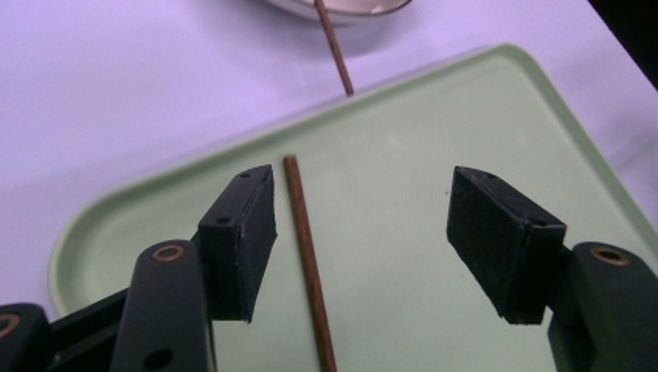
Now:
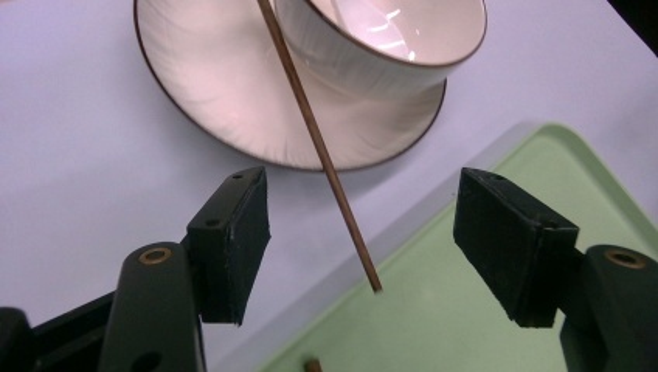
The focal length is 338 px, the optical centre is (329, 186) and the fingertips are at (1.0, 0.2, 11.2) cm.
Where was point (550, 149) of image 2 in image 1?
[507, 68]
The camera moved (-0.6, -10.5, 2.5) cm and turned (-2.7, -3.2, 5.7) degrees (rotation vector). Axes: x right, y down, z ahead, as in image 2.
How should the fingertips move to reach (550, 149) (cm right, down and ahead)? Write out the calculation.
In image 1: (507, 68)
Lens distortion: small
Without the rotation = (507, 68) rotated by (2.7, 3.2, -5.7) degrees = (521, 27)
Shift in y = 27 - 149 = -122 px
Pixels from centre = 27 - 186 = -159 px
Depth = (focal length * move down - pixels from centre * move ahead) / shift = (338 * (-10.5) - (-159) * 2.5) / (-122) = (-3549 - (-397.5)) / (-122) = -3151.5 / (-122) = 25.8 cm
Right of the camera = (x - centre x) * depth / focal length = (550 - 329) * 25.8 / 338 = 16.9 cm
Down from the camera = (y - centre y) * depth / focal length = (149 - 186) * 25.8 / 338 = -2.8 cm
From the fingertips = (right, down, depth) - fingertips = (16.9, -2.8, 25.8) - (1.0, 0.2, 11.2) = (15.9, -3.0, 14.6) cm
Between the fingers? no
